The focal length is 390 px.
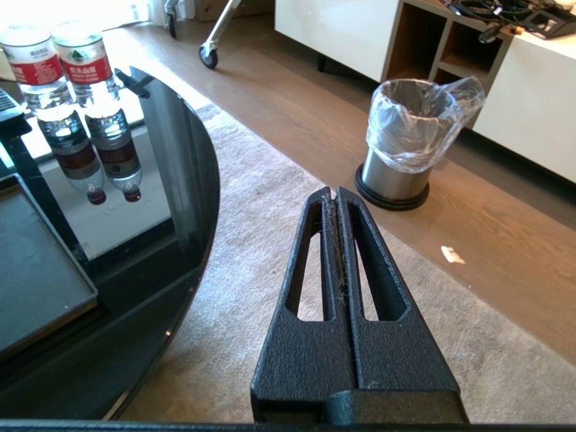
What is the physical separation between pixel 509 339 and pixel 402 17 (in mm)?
1015

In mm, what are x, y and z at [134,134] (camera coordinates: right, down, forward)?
(-231, -121, 594)

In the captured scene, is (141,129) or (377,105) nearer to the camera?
(141,129)

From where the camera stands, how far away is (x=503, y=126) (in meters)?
1.165

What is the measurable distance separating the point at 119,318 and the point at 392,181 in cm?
87.2

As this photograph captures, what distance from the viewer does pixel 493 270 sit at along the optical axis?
0.994 meters

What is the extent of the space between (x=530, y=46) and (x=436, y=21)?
1.489 feet

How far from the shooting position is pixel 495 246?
1.053m

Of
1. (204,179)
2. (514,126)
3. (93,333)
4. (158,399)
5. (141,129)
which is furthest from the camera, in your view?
(514,126)

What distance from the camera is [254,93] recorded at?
1558mm

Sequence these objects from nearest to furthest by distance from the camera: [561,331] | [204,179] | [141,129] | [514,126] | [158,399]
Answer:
[204,179] < [141,129] < [158,399] < [561,331] < [514,126]

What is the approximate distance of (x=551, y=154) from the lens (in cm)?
109.4

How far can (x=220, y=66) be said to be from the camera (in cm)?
169.6

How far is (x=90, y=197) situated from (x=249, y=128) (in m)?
0.941

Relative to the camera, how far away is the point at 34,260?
0.408 meters

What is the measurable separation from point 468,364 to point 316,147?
812mm

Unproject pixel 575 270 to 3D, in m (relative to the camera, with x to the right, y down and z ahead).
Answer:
(0.759, 0.146, 1.004)

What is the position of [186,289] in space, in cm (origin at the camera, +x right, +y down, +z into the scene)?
(-10.3, 7.5, 39.8)

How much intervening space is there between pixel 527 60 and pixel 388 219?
22.04 inches

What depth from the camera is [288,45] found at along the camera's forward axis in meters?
1.869

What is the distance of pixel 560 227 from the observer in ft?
3.646

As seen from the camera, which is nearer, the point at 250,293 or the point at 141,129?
the point at 141,129

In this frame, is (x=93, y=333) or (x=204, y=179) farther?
(x=204, y=179)
